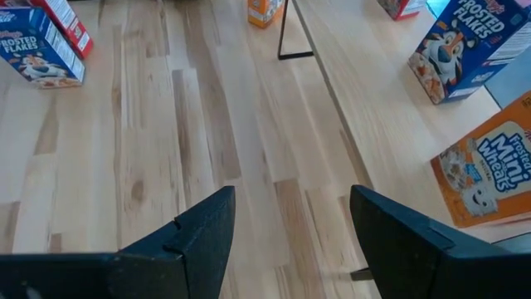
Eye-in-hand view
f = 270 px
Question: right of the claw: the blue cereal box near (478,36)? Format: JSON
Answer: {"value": true}

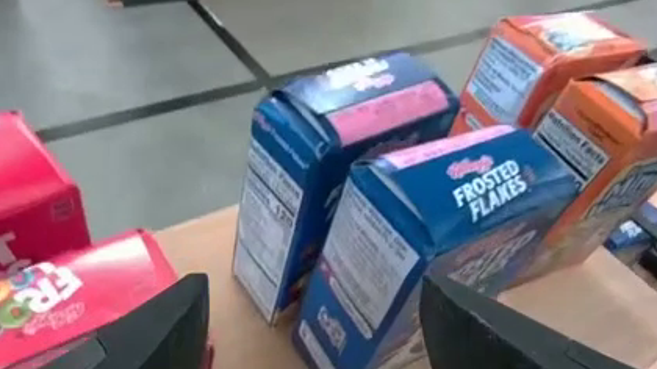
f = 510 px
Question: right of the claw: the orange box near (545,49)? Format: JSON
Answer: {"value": true}

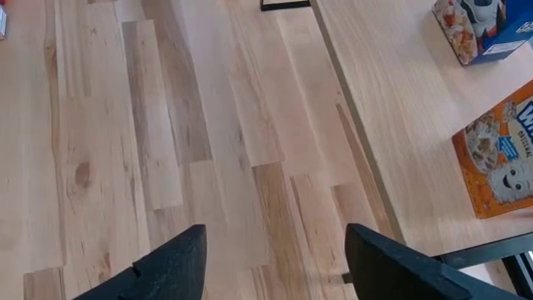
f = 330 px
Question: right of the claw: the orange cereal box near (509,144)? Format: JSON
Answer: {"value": true}

